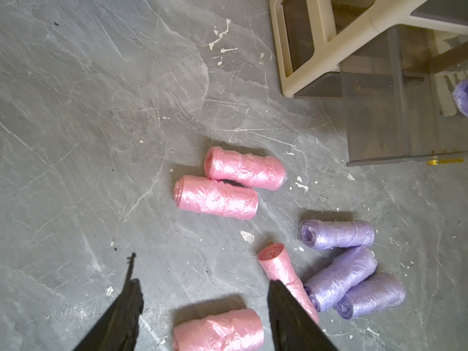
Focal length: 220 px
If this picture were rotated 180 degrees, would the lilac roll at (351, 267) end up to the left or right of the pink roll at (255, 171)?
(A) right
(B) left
(B)
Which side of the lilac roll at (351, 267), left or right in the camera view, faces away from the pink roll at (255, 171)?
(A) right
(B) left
(A)
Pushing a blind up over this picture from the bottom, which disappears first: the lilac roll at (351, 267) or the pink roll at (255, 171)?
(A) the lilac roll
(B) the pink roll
(A)
